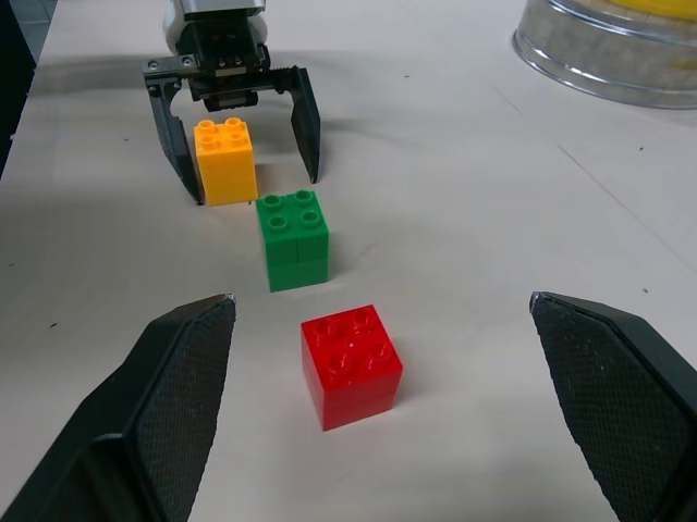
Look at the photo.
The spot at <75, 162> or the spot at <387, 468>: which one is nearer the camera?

The spot at <387, 468>

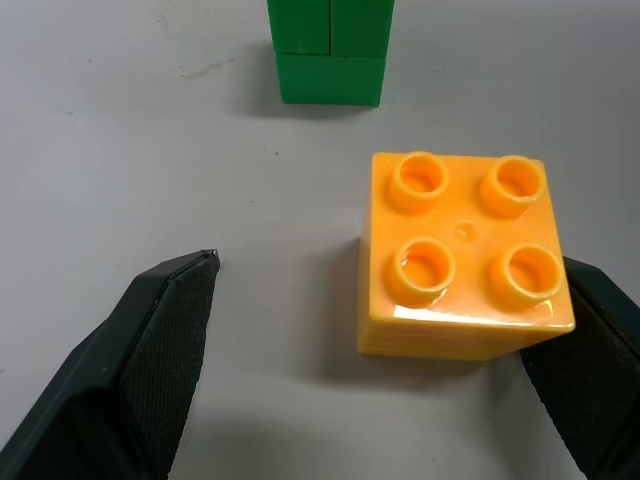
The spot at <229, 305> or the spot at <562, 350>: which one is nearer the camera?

The spot at <562, 350>

